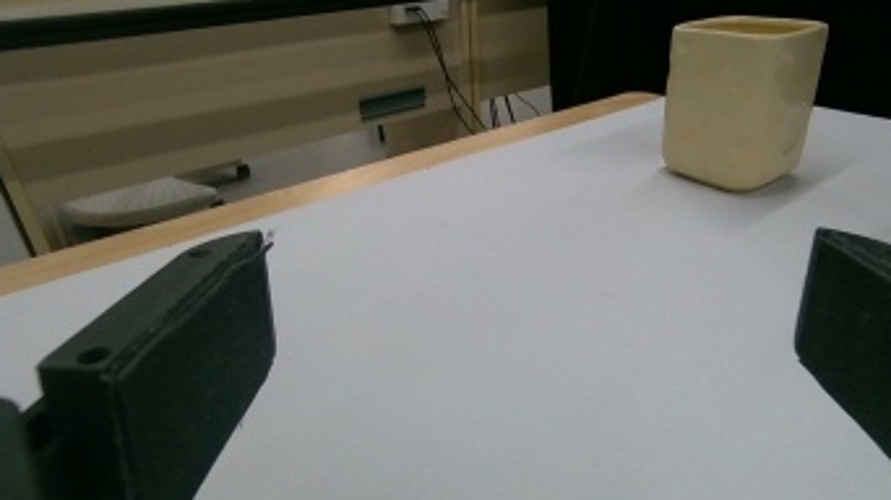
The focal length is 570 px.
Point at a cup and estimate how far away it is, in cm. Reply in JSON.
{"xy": [741, 102], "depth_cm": 37.0}
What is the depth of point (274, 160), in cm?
226.8
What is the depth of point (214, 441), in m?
0.077
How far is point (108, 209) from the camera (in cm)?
165.1
